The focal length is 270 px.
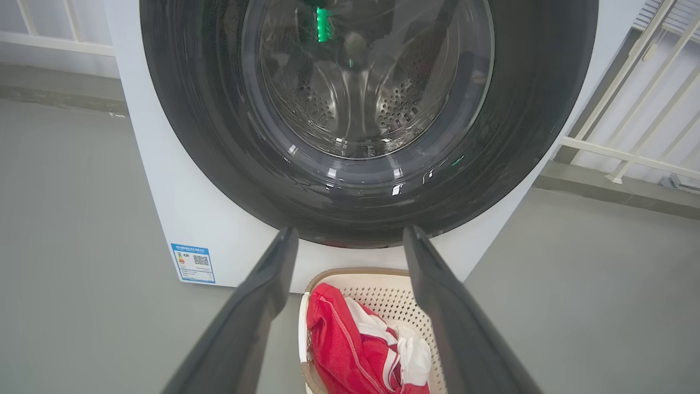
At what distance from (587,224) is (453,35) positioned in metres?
1.333

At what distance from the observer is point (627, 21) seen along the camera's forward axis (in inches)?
11.57

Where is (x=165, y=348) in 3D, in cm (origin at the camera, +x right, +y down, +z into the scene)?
(-35.2, 25.9, 48.5)

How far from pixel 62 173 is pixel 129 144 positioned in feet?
0.783

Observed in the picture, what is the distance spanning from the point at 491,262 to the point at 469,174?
604 mm

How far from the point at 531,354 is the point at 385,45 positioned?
73.6 centimetres

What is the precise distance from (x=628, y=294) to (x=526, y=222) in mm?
395

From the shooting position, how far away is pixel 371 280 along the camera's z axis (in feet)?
1.808

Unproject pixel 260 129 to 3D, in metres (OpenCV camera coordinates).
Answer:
(-0.129, -0.114, 0.369)

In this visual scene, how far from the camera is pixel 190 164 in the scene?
39.8 centimetres

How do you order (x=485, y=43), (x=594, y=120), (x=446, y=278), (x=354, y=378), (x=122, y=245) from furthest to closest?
(x=594, y=120)
(x=122, y=245)
(x=354, y=378)
(x=485, y=43)
(x=446, y=278)

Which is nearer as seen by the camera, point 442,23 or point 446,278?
point 446,278

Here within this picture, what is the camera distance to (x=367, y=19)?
325 mm

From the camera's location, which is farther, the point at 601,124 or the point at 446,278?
the point at 601,124

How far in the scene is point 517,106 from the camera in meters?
0.321

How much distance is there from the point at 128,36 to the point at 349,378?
1.818 feet

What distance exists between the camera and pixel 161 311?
0.538 m

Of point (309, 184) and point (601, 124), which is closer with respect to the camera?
point (309, 184)

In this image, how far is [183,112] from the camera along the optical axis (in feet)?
1.048

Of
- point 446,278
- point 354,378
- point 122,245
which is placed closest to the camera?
point 446,278

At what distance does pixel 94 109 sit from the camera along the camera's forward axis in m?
1.093

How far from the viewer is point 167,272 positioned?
60.8 centimetres

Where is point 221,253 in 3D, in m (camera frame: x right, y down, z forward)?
(-0.257, 0.083, 0.516)
